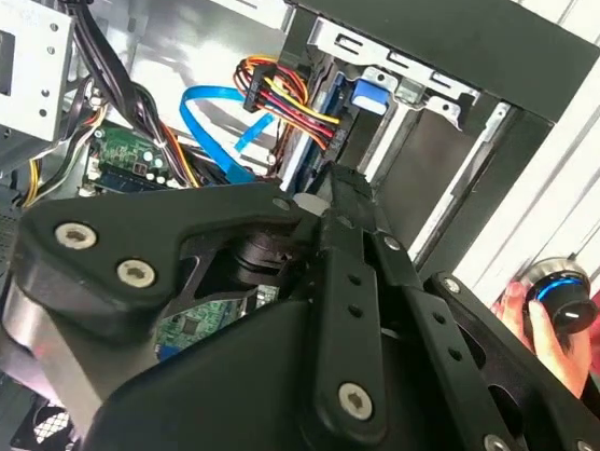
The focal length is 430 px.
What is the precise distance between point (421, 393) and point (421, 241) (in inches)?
6.32

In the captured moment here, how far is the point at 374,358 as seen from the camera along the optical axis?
0.072 m

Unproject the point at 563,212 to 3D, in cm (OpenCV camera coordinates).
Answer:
(26.4, -1.3, 41.5)

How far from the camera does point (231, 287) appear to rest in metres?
0.107

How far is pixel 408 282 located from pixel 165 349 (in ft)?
1.384

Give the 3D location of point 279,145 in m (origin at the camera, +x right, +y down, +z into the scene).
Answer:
(-0.014, -0.058, 0.306)

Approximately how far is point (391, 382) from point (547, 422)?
0.112ft

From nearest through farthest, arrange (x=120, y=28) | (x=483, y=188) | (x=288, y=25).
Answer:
(x=288, y=25) < (x=483, y=188) < (x=120, y=28)

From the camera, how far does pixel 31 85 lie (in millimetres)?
196

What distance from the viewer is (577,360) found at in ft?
1.487

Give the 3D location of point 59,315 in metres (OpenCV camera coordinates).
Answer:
(-0.037, 0.014, 0.067)

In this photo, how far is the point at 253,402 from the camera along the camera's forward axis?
6.4cm

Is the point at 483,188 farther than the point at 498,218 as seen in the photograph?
No

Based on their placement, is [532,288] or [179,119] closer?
[179,119]

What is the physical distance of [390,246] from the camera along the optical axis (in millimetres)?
126

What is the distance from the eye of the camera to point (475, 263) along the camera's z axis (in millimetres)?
445

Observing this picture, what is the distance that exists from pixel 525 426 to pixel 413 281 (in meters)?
0.040

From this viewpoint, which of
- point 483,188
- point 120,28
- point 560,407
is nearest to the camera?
point 560,407

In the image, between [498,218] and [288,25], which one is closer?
[288,25]

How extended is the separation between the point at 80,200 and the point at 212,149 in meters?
0.122

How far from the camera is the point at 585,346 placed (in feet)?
1.501

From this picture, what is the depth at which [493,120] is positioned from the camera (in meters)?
0.199

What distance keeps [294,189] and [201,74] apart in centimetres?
16.9
